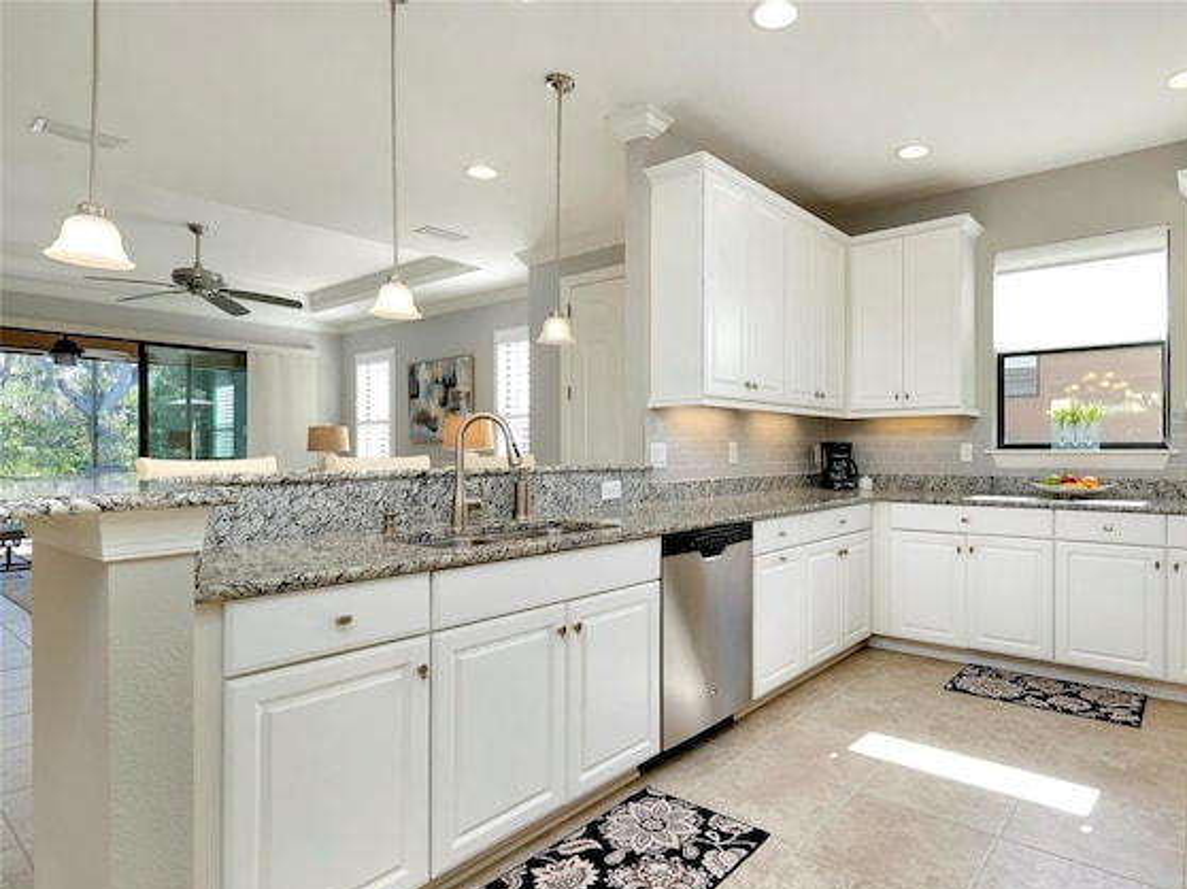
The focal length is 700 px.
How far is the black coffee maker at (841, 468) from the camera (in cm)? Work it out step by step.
Edges: (838, 441), (838, 490)
Actual size ≈ 31.7 cm
Apparent size = 490 - 441 = 49 px
Distance = focal length × actual size / apparent size = 700 × 31.7 / 49 = 452.9 cm
